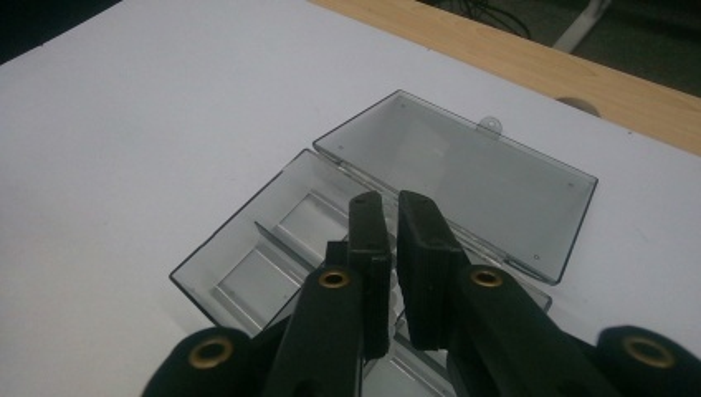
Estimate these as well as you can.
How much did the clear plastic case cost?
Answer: I can't tell its price from a photo.
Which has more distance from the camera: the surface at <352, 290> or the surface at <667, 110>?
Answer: The surface at <667, 110> is farther.
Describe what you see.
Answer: My black gripper fingers are above an open, see-through grey plastic case with compartments, which rests on a white surface with a light wood-coloured area beyond it.
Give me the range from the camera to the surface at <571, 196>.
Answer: 0.266 meters from the camera.
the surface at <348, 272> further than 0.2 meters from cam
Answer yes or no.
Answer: No.
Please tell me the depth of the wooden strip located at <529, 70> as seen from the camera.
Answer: Close to 0.361 meters.
